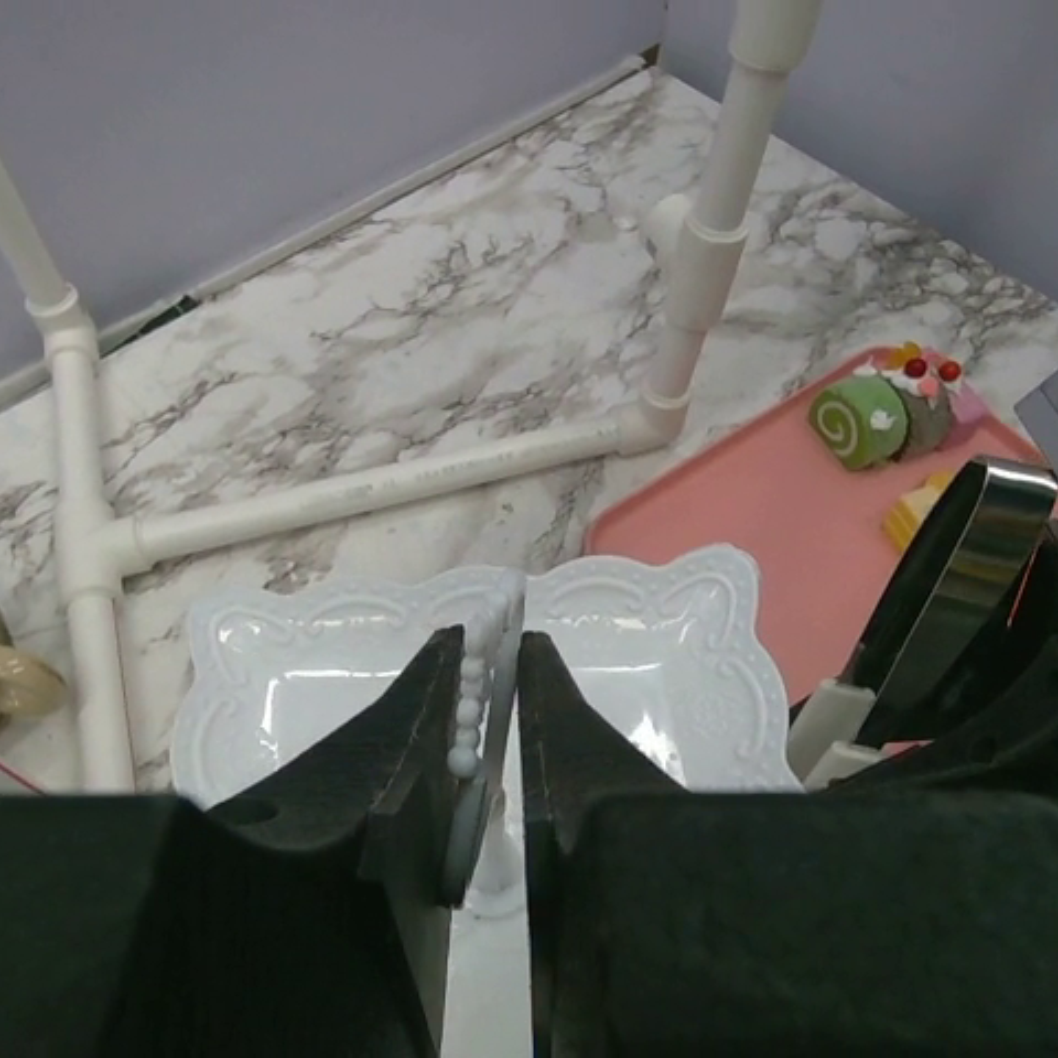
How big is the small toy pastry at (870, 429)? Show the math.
Actual size ≈ 6.1 cm
Opposite edges: (835, 383), (891, 457)
Apparent size = √((891 − 835)² + (457 − 383)²) = 93 px
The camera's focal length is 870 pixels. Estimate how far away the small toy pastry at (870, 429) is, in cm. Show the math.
Distance from the camera = focal length × actual size / apparent size = 870 × 6.1 / 93 = 57.1 cm
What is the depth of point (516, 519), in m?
0.551
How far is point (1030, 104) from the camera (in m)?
0.646
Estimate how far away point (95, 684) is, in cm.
45.2
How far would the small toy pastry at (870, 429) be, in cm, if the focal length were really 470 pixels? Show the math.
Distance from the camera = focal length × actual size / apparent size = 470 × 6.1 / 93 = 30.8 cm
